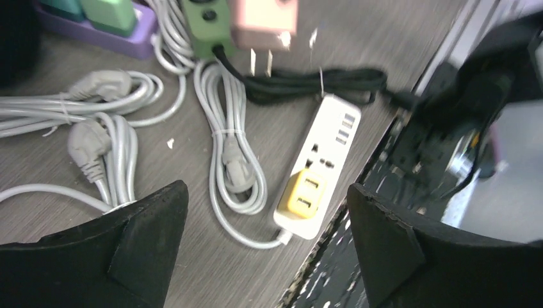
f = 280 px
### Quick one: depth of the yellow plug? (Unit: cm)
23.2

### How far back from the lens is the white power strip @ (x=321, y=158)? (Unit: cm)
29.4

### Sanity check: how long is the white power strip @ (x=321, y=158) really? (Unit: cm)
15.9

### Judging from the image, how far is the yellow plug @ (x=304, y=190) from the white power strip @ (x=321, y=158)? (Unit: cm)
7.2

### What gripper opening do I need for the white power strip @ (x=321, y=158)? (Unit: cm)
4.9

